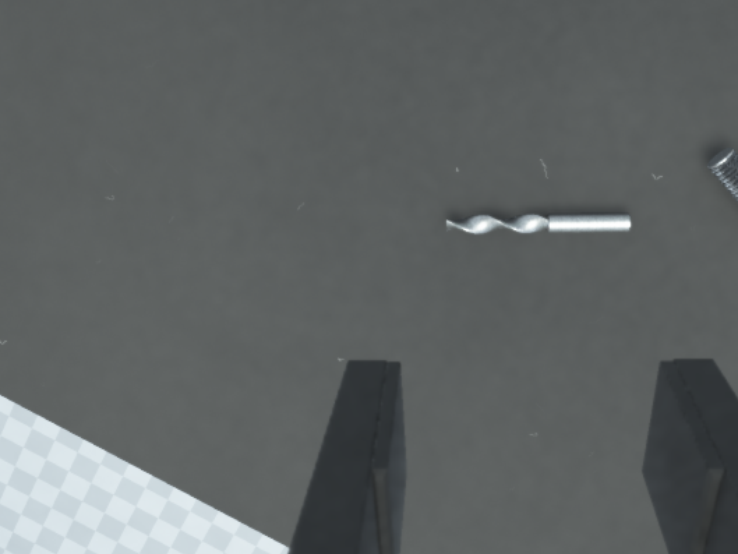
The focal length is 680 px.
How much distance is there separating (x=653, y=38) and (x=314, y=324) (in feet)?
0.510

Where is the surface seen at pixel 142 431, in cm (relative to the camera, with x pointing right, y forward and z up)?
(-9.0, 28.6, -6.2)

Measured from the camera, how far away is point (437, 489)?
0.888ft

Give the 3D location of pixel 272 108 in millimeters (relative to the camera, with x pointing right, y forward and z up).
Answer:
(-33, 240, 59)

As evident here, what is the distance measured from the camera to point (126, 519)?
122.3cm

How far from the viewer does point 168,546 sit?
122.5cm

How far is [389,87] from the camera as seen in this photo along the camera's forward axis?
0.231 m

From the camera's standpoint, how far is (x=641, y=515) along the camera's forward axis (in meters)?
0.259

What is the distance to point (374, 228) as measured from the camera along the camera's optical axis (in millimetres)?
246

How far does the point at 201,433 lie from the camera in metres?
0.281

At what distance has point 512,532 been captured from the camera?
0.271 m

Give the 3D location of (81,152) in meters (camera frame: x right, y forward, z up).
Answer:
(-0.103, 0.257, 0.045)

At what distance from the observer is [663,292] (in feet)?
0.767
